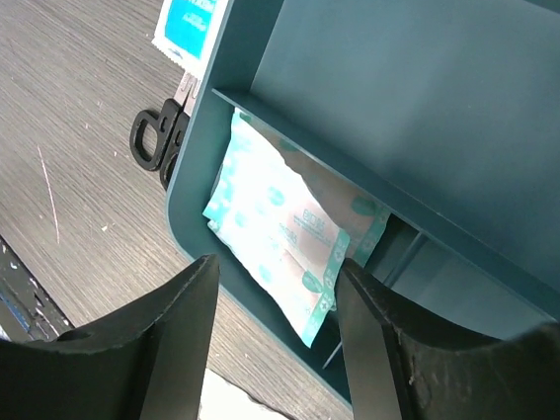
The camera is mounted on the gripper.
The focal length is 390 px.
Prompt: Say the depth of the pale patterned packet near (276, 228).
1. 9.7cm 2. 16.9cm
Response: 2

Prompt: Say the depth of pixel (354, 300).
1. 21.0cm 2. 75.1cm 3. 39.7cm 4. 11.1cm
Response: 4

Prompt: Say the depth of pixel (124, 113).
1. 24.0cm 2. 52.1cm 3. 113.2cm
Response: 1

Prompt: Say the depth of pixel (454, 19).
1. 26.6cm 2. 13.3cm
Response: 2

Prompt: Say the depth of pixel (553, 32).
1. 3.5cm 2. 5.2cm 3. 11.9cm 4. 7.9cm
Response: 3

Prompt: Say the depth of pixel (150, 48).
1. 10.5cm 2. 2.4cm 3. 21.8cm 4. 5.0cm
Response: 3

